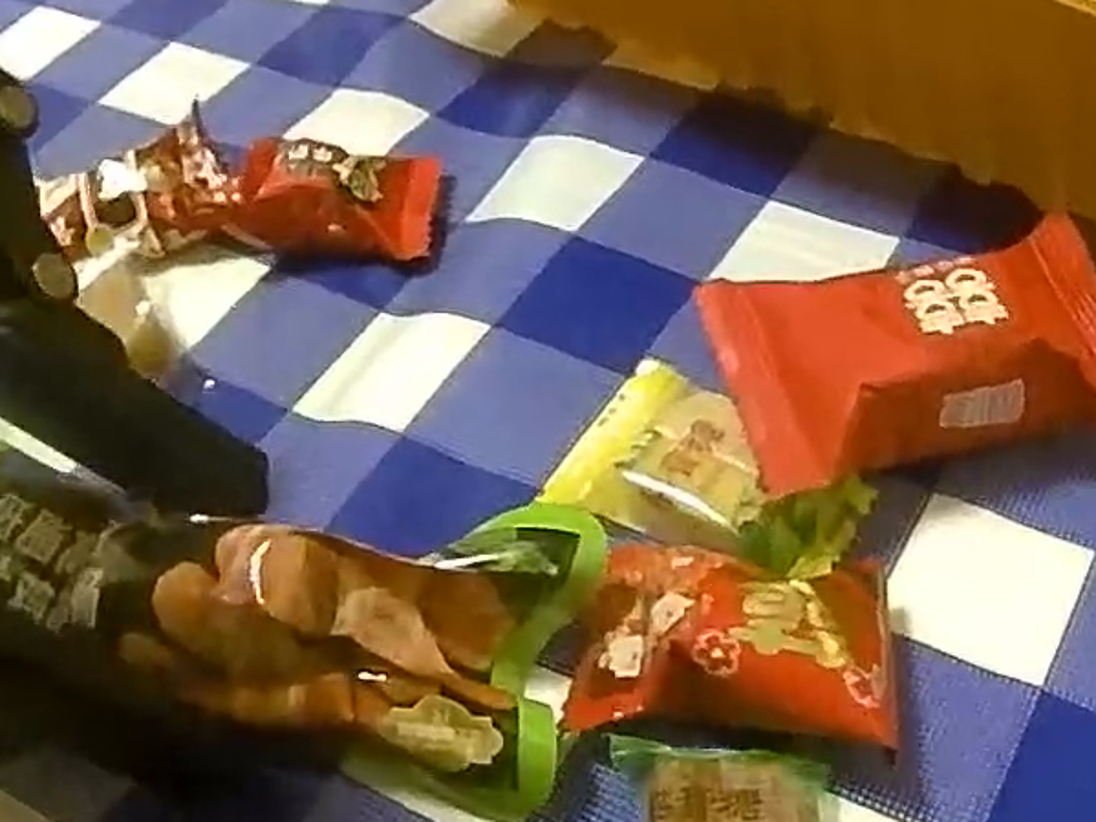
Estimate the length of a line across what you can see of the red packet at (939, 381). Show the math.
Real size ≈ 3.0 cm
Endpoints: (917, 265), (954, 452)
Size in the image = sqrt((954 - 917)^2 + (452 - 265)^2) = 191 px
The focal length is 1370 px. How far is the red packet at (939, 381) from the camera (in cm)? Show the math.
Distance from the camera = focal length * real size / size in the image = 1370 * 3.0 / 191 = 21.5 cm
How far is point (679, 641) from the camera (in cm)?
17.8
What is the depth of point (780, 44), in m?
0.267
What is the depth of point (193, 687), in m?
0.174
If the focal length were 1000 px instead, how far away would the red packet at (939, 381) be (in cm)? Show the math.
Distance from the camera = focal length * real size / size in the image = 1000 * 3.0 / 191 = 15.7 cm
